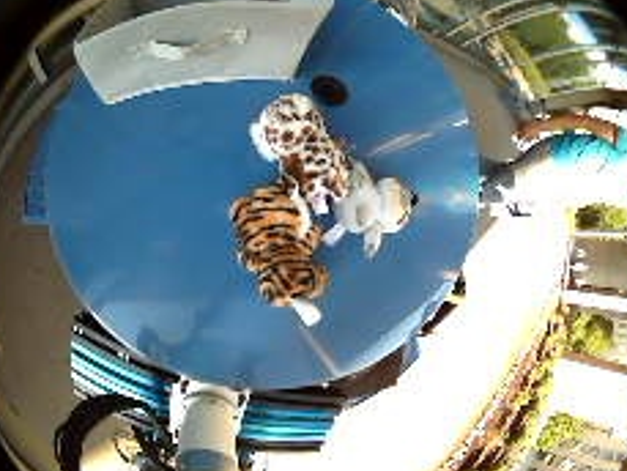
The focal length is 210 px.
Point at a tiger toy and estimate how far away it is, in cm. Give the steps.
Location: (277, 234)
Opposite edges: (252, 193), (319, 319)
Span in pixels = sqrt((319 - 252)**2 + (319 - 193)**2) = 143 px
True span ~ 16.6 cm
Depth = focal length * true span / span in pixels = 210 * 16.6 / 143 = 24.4 cm
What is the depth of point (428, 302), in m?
0.454
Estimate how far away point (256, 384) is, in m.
0.295
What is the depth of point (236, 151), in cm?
26.0
